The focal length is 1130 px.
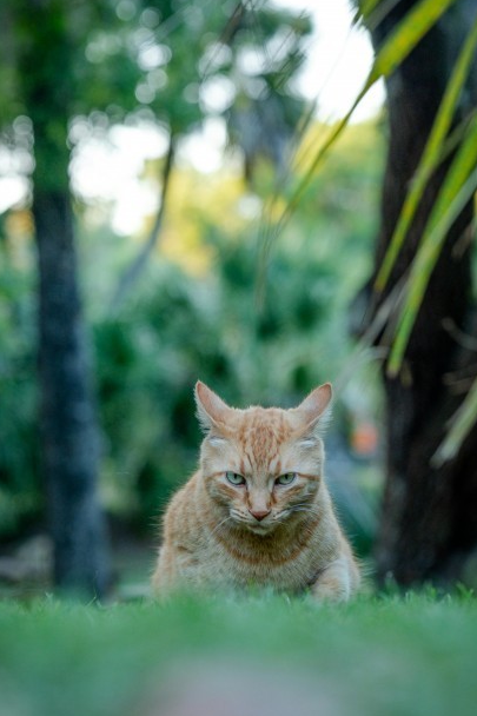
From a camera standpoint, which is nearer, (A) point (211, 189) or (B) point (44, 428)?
(B) point (44, 428)

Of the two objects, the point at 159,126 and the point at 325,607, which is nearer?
the point at 325,607

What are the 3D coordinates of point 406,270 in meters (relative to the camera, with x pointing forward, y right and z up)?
(6.12, 0.92, 0.48)

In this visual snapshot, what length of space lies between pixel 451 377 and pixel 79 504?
4.61 m

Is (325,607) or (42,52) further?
(42,52)

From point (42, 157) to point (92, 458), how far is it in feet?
9.19

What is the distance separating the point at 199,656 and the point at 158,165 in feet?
60.0

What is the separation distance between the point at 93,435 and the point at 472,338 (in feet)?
15.7

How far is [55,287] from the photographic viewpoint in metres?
10.4

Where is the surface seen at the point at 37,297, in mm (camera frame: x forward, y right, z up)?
(10912, -1942, 586)

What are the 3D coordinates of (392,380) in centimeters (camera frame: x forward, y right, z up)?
(714, 98, -15)

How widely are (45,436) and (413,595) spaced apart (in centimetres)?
714

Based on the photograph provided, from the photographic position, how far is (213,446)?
3685 millimetres

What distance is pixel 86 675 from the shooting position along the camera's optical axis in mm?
1988

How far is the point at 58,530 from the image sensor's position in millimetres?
10306

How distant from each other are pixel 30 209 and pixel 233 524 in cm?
772

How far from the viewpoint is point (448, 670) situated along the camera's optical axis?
2.11 metres

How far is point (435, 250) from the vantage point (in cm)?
235

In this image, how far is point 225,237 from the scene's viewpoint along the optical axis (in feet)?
51.7

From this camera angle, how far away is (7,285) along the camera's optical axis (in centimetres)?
1118

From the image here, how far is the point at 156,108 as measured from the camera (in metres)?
10.7

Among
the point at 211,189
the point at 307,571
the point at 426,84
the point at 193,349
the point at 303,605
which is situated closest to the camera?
the point at 303,605

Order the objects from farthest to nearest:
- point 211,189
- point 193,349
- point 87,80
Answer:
point 211,189, point 193,349, point 87,80
